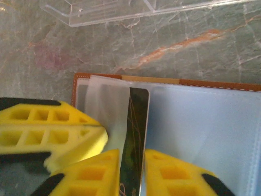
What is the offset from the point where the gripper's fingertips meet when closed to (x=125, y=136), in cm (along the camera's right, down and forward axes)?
(-0.4, -1.0, 0.8)

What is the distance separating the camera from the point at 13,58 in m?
0.255

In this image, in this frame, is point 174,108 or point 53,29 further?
point 53,29

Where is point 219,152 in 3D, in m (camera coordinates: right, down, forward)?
(0.044, 0.028, 0.080)

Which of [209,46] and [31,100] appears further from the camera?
[31,100]

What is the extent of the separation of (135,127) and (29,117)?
0.066 meters

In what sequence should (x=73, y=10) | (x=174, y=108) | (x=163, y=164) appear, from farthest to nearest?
(x=73, y=10), (x=174, y=108), (x=163, y=164)

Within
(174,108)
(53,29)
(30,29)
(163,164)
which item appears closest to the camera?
(163,164)

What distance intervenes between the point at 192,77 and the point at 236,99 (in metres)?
0.025

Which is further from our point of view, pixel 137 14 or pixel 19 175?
pixel 137 14

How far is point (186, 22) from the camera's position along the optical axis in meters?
0.095

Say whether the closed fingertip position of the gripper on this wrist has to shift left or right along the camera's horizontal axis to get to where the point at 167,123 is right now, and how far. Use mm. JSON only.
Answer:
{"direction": "right", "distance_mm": 21}

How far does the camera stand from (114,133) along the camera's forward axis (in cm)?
11.2

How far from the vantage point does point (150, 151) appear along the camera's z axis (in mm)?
85

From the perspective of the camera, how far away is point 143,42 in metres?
0.112

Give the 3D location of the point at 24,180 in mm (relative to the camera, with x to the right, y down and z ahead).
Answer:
(-54, 42, 79)

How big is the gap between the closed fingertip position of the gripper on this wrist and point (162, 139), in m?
0.021

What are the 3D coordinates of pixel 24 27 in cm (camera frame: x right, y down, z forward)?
(-15.8, -10.0, 23.1)

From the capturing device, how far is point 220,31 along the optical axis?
3.31 inches

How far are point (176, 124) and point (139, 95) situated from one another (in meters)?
0.028

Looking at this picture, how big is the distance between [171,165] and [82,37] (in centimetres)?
13.6

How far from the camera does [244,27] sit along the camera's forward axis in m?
0.078

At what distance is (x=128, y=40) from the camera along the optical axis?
120 mm

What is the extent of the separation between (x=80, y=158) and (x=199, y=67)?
0.280 ft

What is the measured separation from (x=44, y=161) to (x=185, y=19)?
109mm

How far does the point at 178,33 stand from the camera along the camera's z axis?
0.097 m

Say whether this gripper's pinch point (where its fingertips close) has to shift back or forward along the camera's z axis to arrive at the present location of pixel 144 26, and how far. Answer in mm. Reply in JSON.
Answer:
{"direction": "forward", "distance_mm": 18}
